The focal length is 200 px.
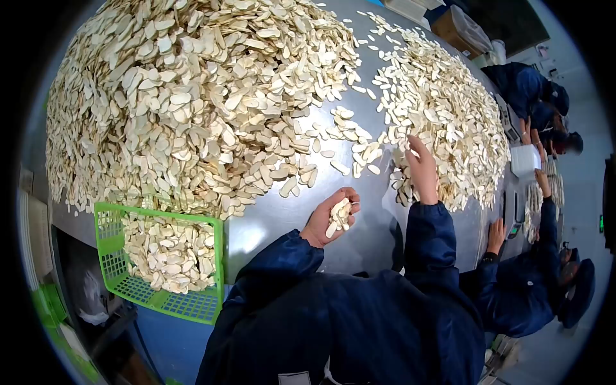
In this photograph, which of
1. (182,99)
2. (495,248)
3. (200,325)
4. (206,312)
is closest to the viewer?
(182,99)

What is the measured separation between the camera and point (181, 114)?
21.5 cm

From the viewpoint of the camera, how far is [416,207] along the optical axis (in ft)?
1.244

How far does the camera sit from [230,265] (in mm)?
391

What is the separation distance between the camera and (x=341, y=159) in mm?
442

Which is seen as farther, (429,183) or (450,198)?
(450,198)

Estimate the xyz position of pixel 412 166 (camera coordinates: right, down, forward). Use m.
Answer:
(0.195, -0.078, 0.373)

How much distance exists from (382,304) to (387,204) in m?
0.283

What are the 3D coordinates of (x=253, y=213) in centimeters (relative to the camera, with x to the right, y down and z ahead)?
(-13.7, 2.0, 40.2)

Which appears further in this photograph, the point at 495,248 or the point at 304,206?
the point at 495,248

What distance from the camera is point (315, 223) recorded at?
1.242 feet

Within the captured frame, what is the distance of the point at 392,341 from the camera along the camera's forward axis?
0.183 m

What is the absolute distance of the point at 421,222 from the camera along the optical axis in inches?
14.24

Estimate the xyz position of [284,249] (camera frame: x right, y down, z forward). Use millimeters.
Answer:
(-65, 86, 364)

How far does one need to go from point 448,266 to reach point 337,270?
0.255 m

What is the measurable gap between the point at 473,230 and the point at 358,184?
0.510 m

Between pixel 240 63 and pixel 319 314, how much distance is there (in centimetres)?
42.4

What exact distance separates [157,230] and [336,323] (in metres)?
0.388

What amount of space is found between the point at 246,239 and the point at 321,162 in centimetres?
23.3

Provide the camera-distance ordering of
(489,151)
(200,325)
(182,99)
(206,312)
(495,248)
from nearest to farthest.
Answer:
1. (182,99)
2. (200,325)
3. (206,312)
4. (489,151)
5. (495,248)

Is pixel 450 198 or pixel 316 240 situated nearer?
pixel 316 240

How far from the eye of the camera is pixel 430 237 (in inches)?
13.70

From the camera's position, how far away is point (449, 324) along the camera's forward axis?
0.528 feet
